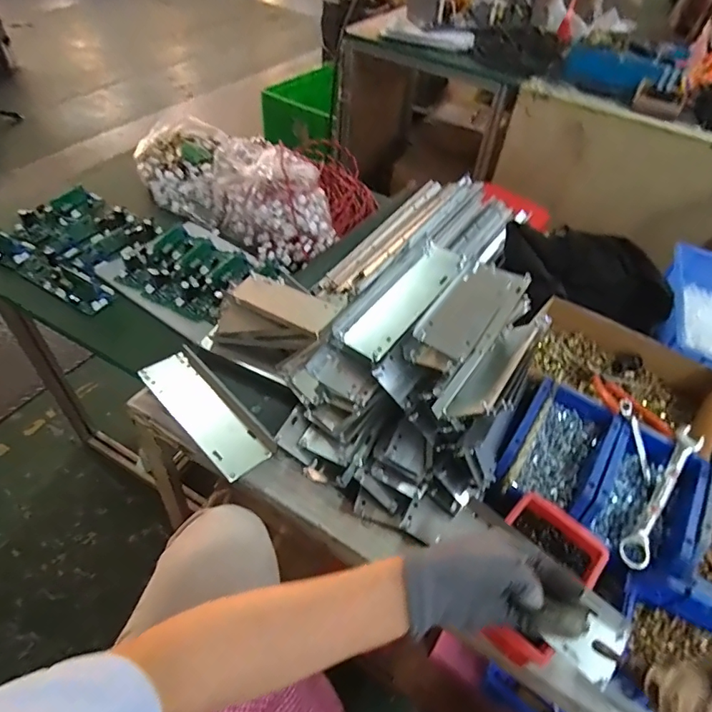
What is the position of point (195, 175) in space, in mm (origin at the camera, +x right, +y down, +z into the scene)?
(-336, -377, 1020)

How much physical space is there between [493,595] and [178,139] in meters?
1.126

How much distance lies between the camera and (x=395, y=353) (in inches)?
20.94

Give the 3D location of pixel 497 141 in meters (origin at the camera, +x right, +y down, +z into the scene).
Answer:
(0.520, -0.785, 1.766)

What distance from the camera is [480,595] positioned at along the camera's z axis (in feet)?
1.170

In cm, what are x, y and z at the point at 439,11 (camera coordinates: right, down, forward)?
(31.1, -127.3, 180.2)

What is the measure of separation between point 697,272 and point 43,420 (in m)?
1.685

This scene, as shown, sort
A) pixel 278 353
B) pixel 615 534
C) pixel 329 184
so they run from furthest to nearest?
pixel 329 184 → pixel 278 353 → pixel 615 534

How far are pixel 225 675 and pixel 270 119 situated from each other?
2322mm

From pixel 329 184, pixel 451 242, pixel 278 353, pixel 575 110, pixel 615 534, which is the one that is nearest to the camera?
pixel 615 534

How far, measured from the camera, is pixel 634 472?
0.555 m

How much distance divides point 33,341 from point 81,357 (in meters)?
0.527

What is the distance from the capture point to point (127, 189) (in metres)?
1.150

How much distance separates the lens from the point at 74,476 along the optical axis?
132.3 cm

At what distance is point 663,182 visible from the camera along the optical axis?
1.493m

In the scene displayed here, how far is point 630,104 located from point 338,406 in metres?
1.489

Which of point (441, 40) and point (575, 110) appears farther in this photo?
point (441, 40)

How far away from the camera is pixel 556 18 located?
7.131 feet

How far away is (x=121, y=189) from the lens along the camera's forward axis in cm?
114.0

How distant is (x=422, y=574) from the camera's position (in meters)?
0.357

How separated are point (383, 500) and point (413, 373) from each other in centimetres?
14.7

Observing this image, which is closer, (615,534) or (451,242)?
(615,534)

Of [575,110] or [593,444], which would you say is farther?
[575,110]
